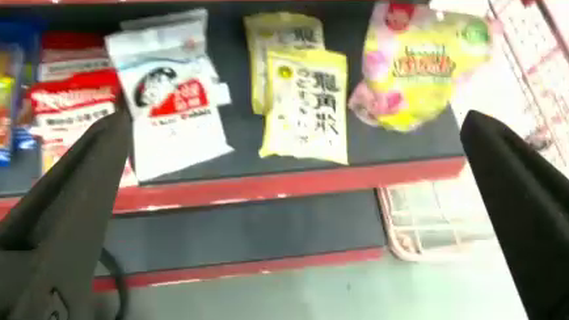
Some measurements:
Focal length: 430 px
What's the range from the camera to the packets at (164, 88) (cm)? Just the number.
60.7
What's the range from the camera to pixel (359, 144) (cm)? Just the number.
67.9
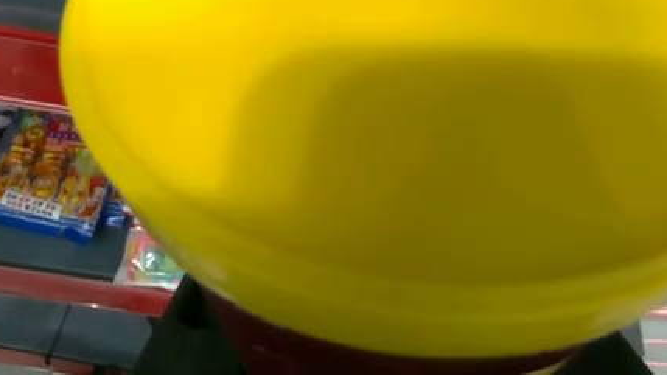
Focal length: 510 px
What's the range from the camera to pixel (41, 283) (cm)? Just the number.
60.9
What's the range from the camera to pixel (8, 315) (cm)? Just the number.
93.6
